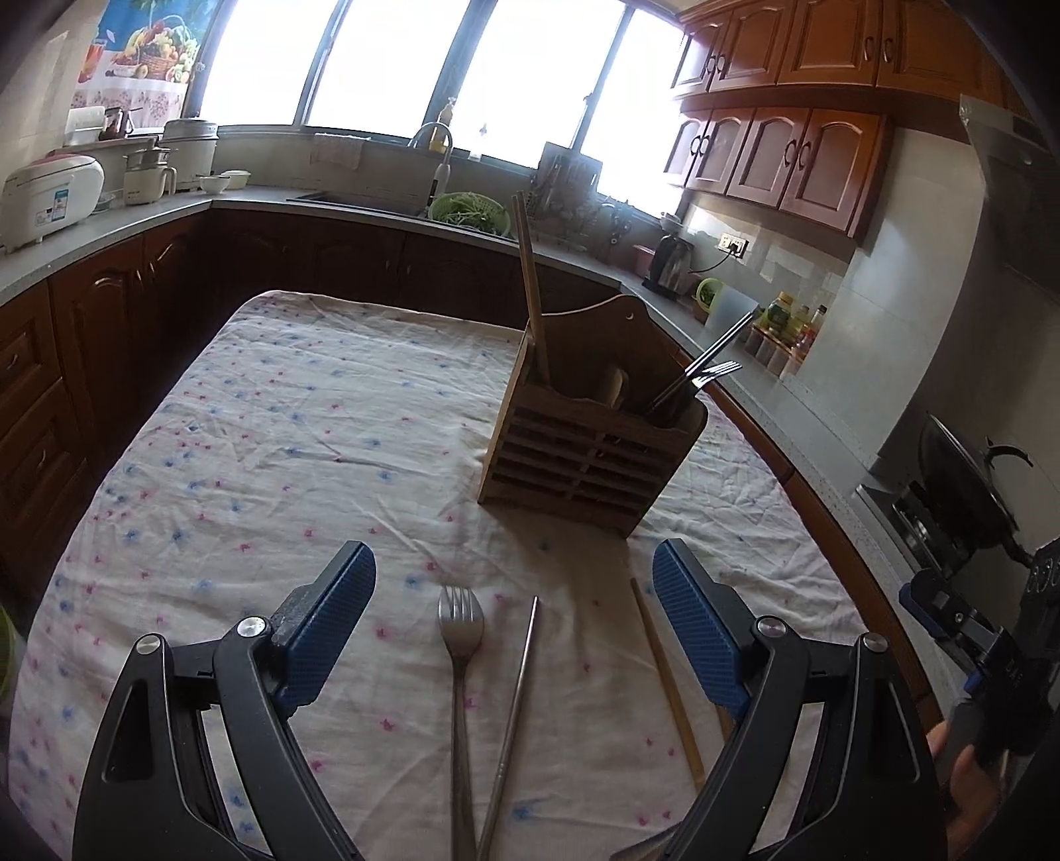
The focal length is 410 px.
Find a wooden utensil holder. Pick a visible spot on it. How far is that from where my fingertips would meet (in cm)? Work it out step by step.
Where the fingertips would meet: pixel (509, 541), depth ≈ 13.1 cm
Wooden utensil holder: pixel (568, 455), depth ≈ 30.5 cm
Ahead = object depth - fingertip depth = 30.5 - 13.1 = 17.4 cm
Right of the fingertips ≈ 4.4 cm
Down from the fingertips ≈ -1.9 cm
Total distance = sqrt(ahead^2 + right^2 + down^2) = sqrt(17.4^2 + 4.4^2 + (-1.9)^2) = 18.0 cm
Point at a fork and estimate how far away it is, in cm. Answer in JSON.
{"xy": [462, 623], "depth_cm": 22.6}
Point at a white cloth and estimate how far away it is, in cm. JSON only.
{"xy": [325, 422], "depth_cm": 34.8}
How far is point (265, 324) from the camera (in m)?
0.453
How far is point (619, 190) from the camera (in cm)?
172.3
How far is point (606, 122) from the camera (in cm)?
152.5
